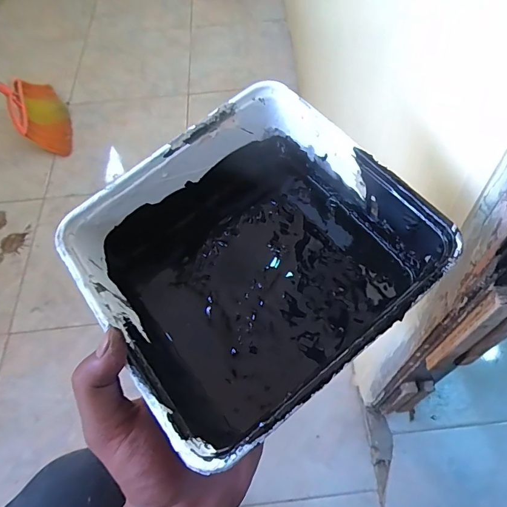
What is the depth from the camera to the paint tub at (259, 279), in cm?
27.6
